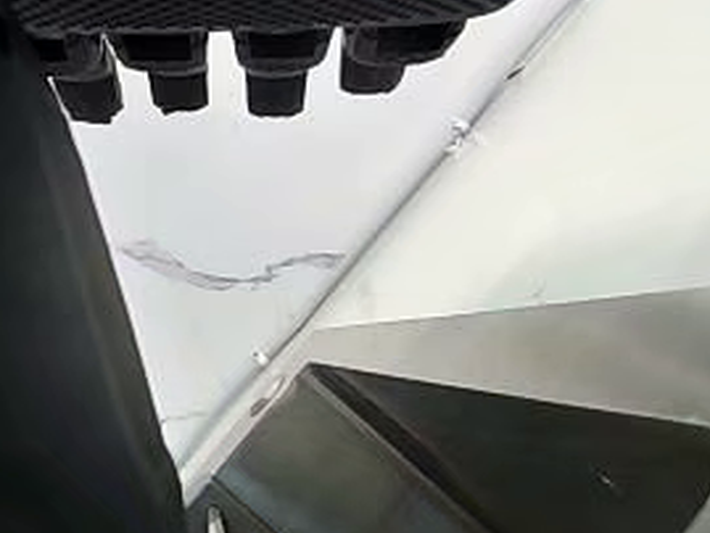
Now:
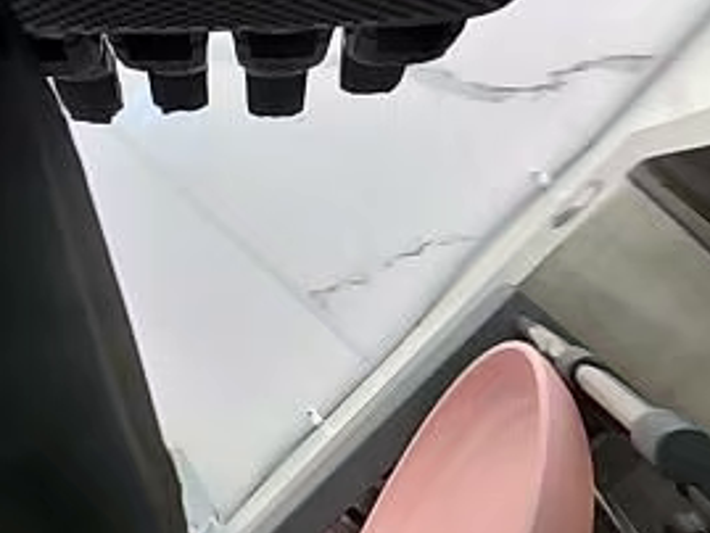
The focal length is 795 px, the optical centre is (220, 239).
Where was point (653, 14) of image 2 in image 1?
[346, 217]
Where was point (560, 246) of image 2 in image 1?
[251, 438]
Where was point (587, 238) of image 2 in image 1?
[271, 431]
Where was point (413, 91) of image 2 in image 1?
[150, 279]
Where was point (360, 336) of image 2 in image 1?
hidden
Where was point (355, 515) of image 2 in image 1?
out of view
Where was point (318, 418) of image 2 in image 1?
out of view
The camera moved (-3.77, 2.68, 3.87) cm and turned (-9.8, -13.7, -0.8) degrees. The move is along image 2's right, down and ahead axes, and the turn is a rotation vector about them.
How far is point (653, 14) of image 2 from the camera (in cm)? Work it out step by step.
In image 1: (346, 217)
Lens distortion: small
With the camera's turn undone = (346, 217) rotated by (9.8, 13.7, 0.8) degrees = (559, 75)
Shift in x = 559 − 653 = -94 px
Pixels from centre = 559 − 220 = 339 px
Depth = (focal length × move right − pixels from centre × move ahead) ÷ shift = (795 × (-3.77) − 339 × 3.87) ÷ (-94) = (-2997.15 − 1311.93) ÷ (-94) = -4309.08 ÷ (-94) = 45.8 cm
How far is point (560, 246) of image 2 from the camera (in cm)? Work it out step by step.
In image 1: (251, 438)
Lens distortion: small
With the camera's turn undone = (251, 438) rotated by (9.8, 13.7, 0.8) degrees = (442, 304)
Shift in x = 442 − 560 = -118 px
Pixels from centre = 442 − 220 = 222 px
Depth = (focal length × move right − pixels from centre × move ahead) ÷ shift = (795 × (-3.77) − 222 × 3.87) ÷ (-118) = (-2997.15 − 859.14) ÷ (-118) = -3856.29 ÷ (-118) = 32.7 cm
